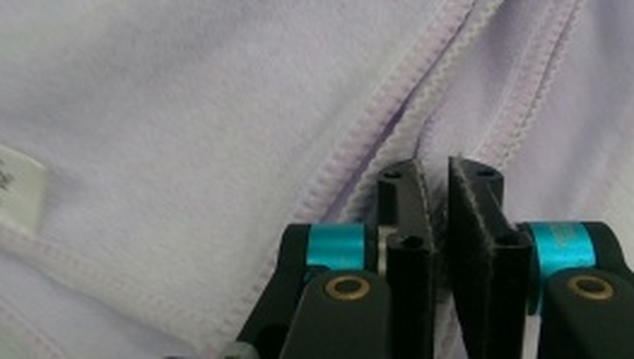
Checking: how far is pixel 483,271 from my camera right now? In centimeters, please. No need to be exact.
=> Around 8 centimeters.
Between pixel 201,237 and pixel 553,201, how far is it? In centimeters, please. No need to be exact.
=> I'd say 9 centimeters.
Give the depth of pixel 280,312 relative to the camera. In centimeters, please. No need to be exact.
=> I'd estimate 7 centimeters.
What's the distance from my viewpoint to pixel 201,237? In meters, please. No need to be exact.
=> Estimated at 0.15 meters.
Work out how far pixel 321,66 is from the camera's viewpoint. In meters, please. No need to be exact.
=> I'd estimate 0.17 meters.
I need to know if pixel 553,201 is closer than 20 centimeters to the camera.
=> yes
